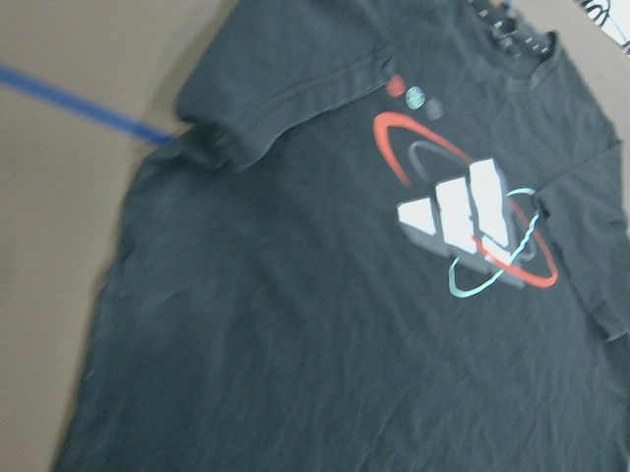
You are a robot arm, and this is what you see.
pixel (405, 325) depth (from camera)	36 cm
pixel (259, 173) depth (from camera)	30 cm
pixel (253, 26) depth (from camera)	31 cm
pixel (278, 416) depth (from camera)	29 cm
